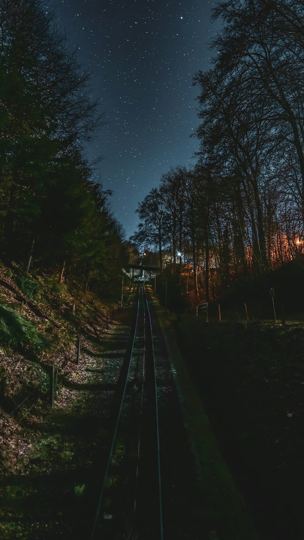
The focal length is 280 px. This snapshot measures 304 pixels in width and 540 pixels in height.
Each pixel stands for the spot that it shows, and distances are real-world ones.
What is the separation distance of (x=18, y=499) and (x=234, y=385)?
6.22m

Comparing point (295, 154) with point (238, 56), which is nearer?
point (238, 56)

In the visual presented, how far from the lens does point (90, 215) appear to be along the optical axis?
1273 centimetres

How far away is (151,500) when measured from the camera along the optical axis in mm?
4461

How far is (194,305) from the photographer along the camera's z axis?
89.1 feet

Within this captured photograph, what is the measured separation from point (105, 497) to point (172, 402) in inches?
159

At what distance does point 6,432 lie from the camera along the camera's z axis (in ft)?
17.4

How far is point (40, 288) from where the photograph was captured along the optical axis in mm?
12305

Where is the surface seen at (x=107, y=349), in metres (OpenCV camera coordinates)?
(-2.25, 3.99, 13.98)

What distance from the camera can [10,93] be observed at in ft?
24.2

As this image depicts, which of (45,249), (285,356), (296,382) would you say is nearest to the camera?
(296,382)

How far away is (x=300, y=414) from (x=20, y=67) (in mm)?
11390

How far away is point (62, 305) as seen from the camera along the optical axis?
44.0 ft

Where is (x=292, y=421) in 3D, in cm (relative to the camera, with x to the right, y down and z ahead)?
(294, 317, 580)

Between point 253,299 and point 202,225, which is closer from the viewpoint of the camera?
point 253,299

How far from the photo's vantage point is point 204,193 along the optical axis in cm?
2447

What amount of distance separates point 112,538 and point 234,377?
19.9 feet

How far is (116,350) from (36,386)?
23.7 ft

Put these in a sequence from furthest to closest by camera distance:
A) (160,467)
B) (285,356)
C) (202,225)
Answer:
(202,225)
(285,356)
(160,467)

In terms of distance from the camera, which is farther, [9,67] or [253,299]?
[253,299]

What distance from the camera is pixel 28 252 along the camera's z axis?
1285cm

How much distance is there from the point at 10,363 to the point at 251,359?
737 centimetres

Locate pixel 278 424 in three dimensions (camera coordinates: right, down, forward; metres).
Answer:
(2.72, 3.30, 5.96)
